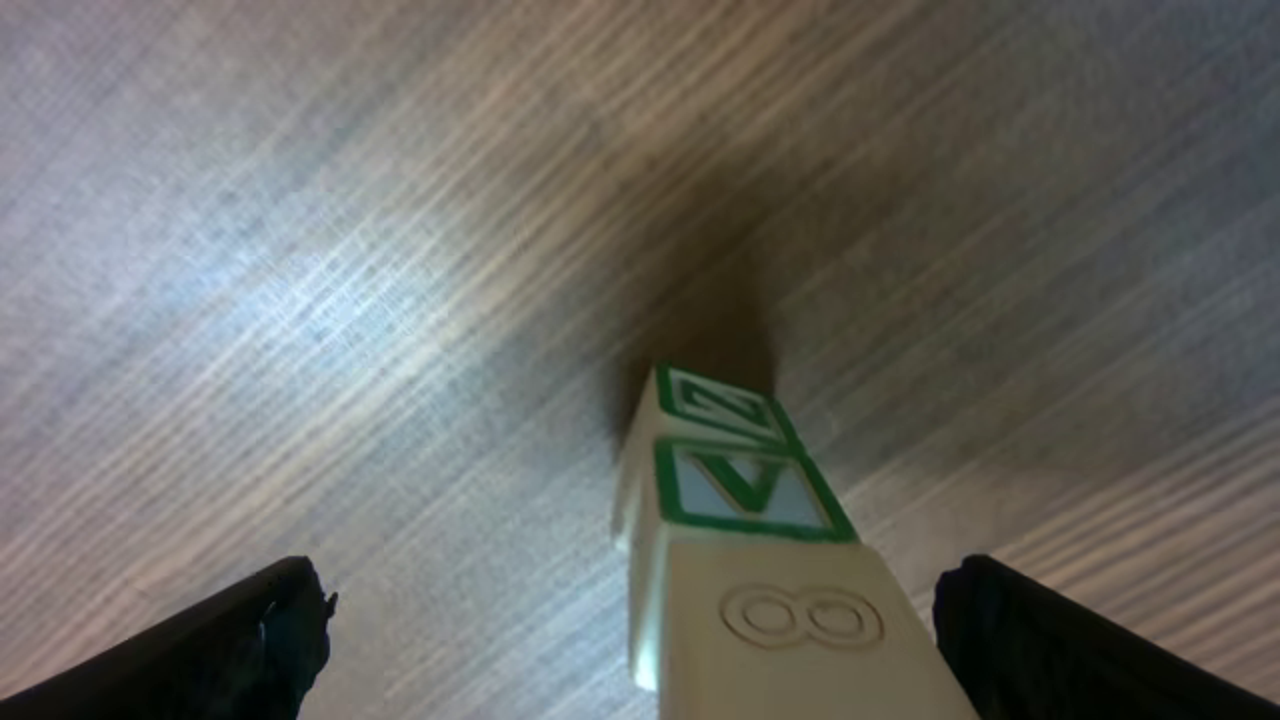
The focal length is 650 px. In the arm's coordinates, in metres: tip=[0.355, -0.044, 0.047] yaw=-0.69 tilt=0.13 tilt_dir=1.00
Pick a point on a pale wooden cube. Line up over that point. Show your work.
Pale wooden cube: at (797, 641)
Spot straight below the gripper: (634, 591)
Gap right in the image: about 0.019 m
Gap up in the image: about 0.010 m, ignoring height (the point only appears below the landing spot because of the viewpoint)
Image right, in the arm's axes = (cos(yaw), sin(yaw)) = (cos(-0.69), sin(-0.69)) = (0.771, -0.637)
Image up, in the arm's axes = (-sin(yaw), cos(yaw)) = (0.637, 0.771)
Move = gap right * image right + gap up * image up = 0.019 * (0.771, -0.637) + 0.010 * (0.637, 0.771) = (0.021, -0.004) m
Target = tip + move = (0.355, -0.044) + (0.021, -0.004) = (0.376, -0.048) m
Length of the move = sqrt(0.021^2 + (-0.004)^2) = 0.021 m
Already lined up (within 0.02 m)? 0.021 >= 0.02, so no
